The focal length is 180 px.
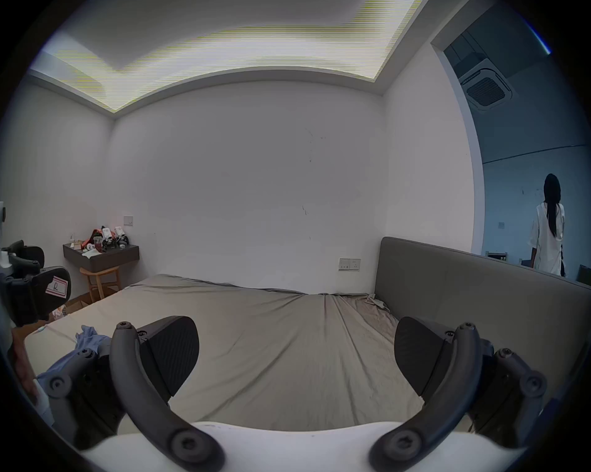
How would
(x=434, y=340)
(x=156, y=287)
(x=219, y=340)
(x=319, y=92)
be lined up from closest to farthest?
(x=434, y=340) < (x=219, y=340) < (x=156, y=287) < (x=319, y=92)

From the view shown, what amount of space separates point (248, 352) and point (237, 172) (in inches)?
47.54

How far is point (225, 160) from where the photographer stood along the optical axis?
126.5 cm

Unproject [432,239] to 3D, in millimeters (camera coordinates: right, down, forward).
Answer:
(757, 21, 789)

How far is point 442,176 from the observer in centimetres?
69.6

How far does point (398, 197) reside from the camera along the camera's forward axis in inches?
45.79

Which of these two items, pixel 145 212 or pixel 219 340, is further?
pixel 145 212

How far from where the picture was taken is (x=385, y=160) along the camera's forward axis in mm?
1286

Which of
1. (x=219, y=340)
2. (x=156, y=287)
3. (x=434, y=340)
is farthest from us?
(x=156, y=287)

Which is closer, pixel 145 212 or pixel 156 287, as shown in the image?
pixel 156 287

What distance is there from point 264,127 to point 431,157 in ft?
4.026

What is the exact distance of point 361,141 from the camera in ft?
4.162

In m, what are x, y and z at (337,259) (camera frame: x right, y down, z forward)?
(0.327, 0.182, 1.357)

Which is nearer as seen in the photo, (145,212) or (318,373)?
(318,373)

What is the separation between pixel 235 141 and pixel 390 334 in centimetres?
171.8

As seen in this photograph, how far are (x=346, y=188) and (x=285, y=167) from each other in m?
0.497

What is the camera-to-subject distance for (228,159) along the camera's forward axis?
4.151ft

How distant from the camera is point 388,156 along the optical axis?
1.283 metres

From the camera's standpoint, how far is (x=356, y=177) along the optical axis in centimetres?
129.8

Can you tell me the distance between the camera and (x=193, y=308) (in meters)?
0.905

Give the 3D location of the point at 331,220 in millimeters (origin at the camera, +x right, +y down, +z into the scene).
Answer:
(277, -117, 1327)

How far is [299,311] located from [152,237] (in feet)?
4.801

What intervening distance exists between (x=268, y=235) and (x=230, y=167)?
62.8cm
